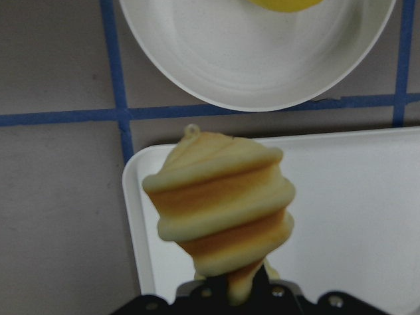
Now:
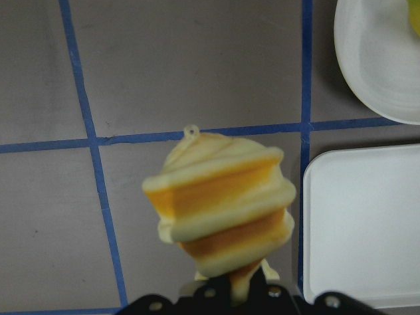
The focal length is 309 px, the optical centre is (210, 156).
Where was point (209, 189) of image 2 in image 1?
moved
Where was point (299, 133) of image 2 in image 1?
[116, 122]
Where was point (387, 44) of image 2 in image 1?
[205, 10]
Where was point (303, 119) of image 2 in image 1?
[118, 105]
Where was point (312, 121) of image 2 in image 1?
[129, 107]
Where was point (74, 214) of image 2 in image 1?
out of view
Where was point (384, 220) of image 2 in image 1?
hidden
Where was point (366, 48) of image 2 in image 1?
[179, 14]
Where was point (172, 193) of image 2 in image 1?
moved
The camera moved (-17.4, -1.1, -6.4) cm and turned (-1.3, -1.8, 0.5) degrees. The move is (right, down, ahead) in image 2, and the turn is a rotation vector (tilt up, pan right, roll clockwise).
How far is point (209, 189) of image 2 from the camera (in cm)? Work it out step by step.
Match in image 1: it moved, so can't triangulate
Estimated depth: about 11.1 cm
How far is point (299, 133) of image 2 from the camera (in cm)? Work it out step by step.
Match in image 1: (116, 122)
Lens distortion: small
With the camera's turn undone = (116, 122) rotated by (1.3, 1.8, -0.5) degrees = (126, 116)
Disparity in x = 126 - 299 = -173 px
Pixels from centre = 126 - 210 = -84 px
Depth = (focal length * move right - pixels from centre * move ahead) / disparity = (309 * (-17.4) - (-84) * (-6.4)) / (-173) = (-5376.6 - 537.6) / (-173) = -5914.2 / (-173) = 34.2 cm
